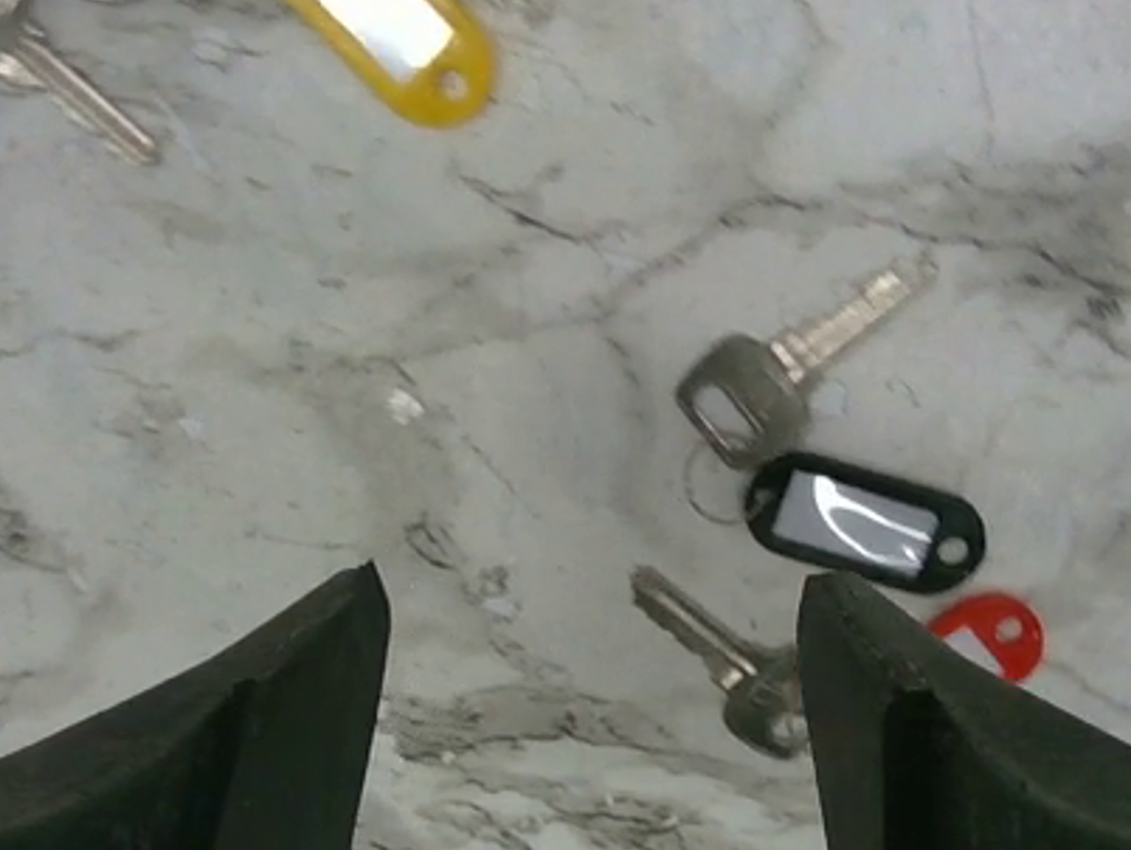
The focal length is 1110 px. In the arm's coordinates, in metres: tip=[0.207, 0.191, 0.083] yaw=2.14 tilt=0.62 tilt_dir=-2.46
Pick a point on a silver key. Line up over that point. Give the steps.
Silver key: at (744, 395)
Spot straight below the gripper: (629, 455)
Offset right in the picture ~ 0.023 m
Offset up in the picture ~ 0.013 m
Picture right, in the arm's axes = (cos(yaw), sin(yaw)) = (cos(2.14), sin(2.14)) = (-0.539, 0.842)
Picture up, in the arm's axes = (-sin(yaw), cos(yaw)) = (-0.842, -0.539)
Move = offset right * picture right + offset up * picture up = 0.023 * (-0.539, 0.842) + 0.013 * (-0.842, -0.539) = (-0.023, 0.012) m
Goal = tip + move = (0.207, 0.191) + (-0.023, 0.012) = (0.184, 0.203) m
Distance to move = sqrt((-0.023)**2 + 0.012**2) = 0.026 m
Lined up before the move (within 0.02 m)? 0.026 >= 0.02, so no
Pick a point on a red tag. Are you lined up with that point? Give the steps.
Red tag: at (994, 629)
Spot straight below the gripper: (629, 455)
Offset right in the picture ~ 0.074 m
Offset up in the picture ~ -0.035 m
Picture right, in the arm's axes = (cos(yaw), sin(yaw)) = (cos(2.14), sin(2.14)) = (-0.539, 0.842)
Picture up, in the arm's axes = (-sin(yaw), cos(yaw)) = (-0.842, -0.539)
Move = offset right * picture right + offset up * picture up = 0.074 * (-0.539, 0.842) + (-0.035) * (-0.842, -0.539) = (-0.010, 0.081) m
Goal = tip + move = (0.207, 0.191) + (-0.010, 0.081) = (0.197, 0.272) m
Distance to move = sqrt((-0.010)**2 + 0.081**2) = 0.082 m
Lined up (within 0.02 m)? 0.082 >= 0.02, so no
